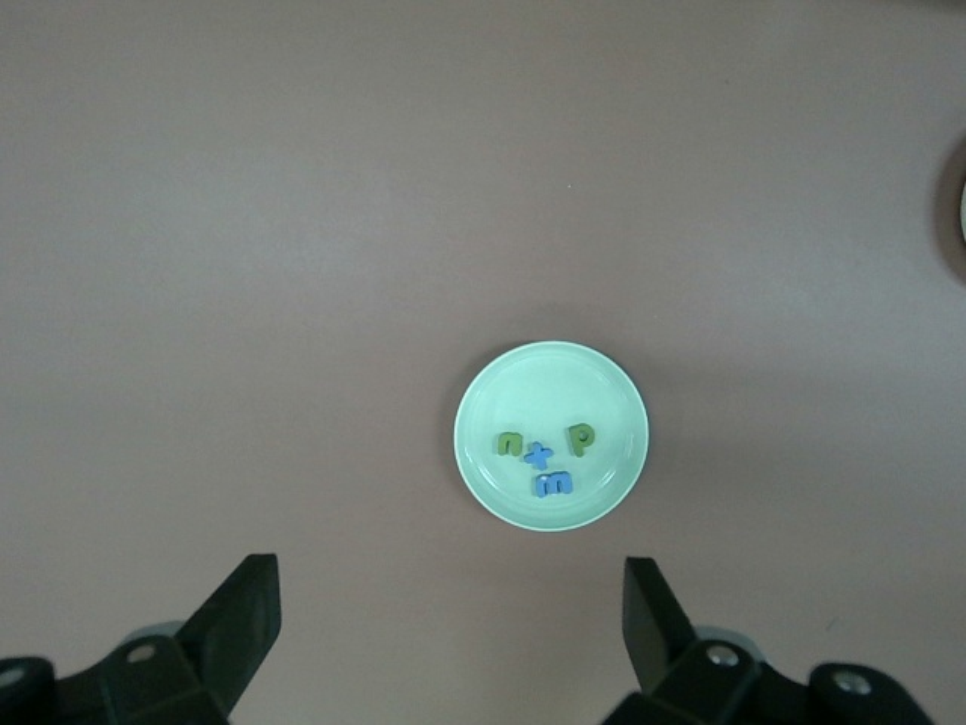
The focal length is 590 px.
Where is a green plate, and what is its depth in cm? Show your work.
Pixel: (559, 396)
Edges: (455, 436), (648, 436)
Apparent span = 648 - 455 = 193 px
True span ≈ 19.9 cm
Distance from the camera = focal length × true span / apparent span = 590 × 19.9 / 193 = 60.8 cm
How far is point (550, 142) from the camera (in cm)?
58.8
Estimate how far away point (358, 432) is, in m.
0.62
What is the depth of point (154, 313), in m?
0.60
